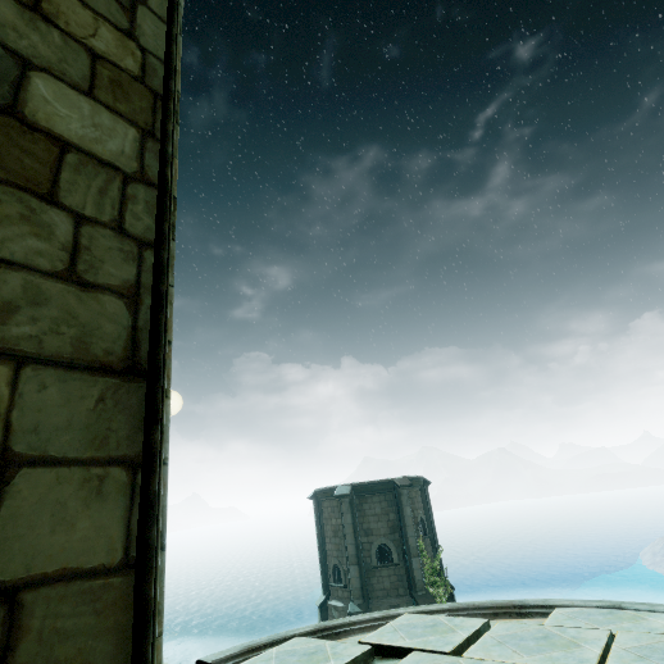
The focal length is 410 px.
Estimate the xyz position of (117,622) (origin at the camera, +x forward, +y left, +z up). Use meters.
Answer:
(1.95, 1.02, -1.38)

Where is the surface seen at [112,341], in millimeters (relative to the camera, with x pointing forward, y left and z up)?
(2360, 1286, -54)

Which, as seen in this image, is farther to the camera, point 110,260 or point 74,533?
point 110,260

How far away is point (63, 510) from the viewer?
6.29 ft

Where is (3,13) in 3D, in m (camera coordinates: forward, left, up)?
(2.47, 2.06, 2.00)

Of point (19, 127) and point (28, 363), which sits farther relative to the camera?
point (19, 127)

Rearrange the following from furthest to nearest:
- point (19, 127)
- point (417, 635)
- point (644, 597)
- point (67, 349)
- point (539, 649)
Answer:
point (644, 597) > point (417, 635) > point (539, 649) > point (19, 127) > point (67, 349)

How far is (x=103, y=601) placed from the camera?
6.34 feet

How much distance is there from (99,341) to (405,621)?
13.3 ft

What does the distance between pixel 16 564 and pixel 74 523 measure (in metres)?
0.25

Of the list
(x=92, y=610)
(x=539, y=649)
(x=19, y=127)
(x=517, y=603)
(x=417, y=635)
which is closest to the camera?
(x=92, y=610)

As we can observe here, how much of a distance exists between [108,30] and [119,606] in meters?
3.94

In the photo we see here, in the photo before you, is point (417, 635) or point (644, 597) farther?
point (644, 597)

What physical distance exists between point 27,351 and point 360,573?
2341cm

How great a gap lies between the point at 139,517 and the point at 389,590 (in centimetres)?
2312

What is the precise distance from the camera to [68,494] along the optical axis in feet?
6.41

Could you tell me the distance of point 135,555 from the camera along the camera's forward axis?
6.92 ft

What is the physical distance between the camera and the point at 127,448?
2.24 metres

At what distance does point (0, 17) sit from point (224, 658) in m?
5.27

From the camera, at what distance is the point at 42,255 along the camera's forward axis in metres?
2.20

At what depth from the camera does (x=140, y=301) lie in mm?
2588

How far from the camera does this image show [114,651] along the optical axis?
75.1 inches

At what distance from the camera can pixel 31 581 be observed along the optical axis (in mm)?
1759
